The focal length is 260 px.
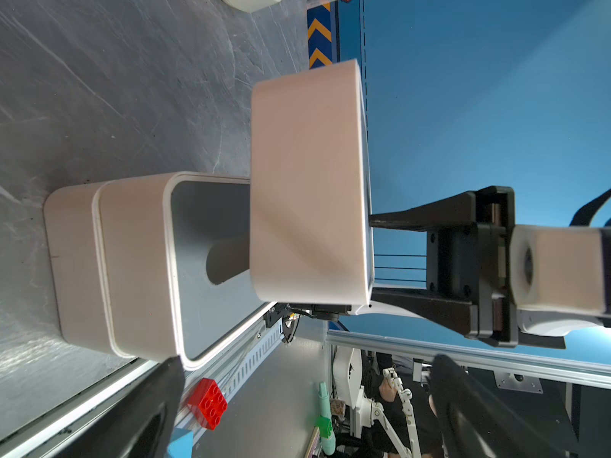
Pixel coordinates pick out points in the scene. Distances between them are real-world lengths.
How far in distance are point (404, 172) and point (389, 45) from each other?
13.75 inches

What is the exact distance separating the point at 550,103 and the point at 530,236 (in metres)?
0.773

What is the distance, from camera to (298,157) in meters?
0.131

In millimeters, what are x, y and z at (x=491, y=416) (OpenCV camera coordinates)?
(51, 48, 70)

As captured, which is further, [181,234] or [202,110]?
[202,110]

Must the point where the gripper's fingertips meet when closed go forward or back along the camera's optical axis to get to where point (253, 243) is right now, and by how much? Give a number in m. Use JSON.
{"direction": "forward", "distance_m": 0.038}

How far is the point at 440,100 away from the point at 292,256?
0.774m

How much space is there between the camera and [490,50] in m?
0.649

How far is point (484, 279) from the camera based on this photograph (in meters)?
0.167

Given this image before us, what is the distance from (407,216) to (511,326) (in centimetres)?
9.3

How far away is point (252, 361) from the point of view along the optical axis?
45.3cm

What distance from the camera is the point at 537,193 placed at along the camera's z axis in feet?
2.107

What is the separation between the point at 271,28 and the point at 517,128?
63.9 cm

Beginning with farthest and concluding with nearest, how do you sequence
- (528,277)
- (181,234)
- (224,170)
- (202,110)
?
(224,170), (202,110), (181,234), (528,277)

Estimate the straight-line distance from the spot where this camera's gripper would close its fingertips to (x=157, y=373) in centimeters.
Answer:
5.0

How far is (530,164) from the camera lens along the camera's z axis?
0.642m

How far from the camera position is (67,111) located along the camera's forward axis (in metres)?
0.205

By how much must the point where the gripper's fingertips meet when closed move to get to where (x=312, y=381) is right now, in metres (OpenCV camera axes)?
(0.018, 0.354, 0.638)

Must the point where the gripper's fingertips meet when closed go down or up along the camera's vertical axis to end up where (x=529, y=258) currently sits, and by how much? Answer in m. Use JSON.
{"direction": "up", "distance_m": 0.037}

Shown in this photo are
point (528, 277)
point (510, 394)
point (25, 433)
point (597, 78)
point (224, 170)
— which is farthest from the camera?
point (510, 394)

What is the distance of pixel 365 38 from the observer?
30.21 inches

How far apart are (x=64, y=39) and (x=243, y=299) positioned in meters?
0.240

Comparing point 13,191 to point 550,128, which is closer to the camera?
point 13,191

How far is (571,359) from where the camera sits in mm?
641

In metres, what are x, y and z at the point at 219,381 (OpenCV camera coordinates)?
(-0.124, 0.205, 0.375)

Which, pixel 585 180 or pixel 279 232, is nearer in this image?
pixel 279 232

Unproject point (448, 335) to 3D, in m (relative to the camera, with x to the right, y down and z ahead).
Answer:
(0.425, 0.296, 0.764)
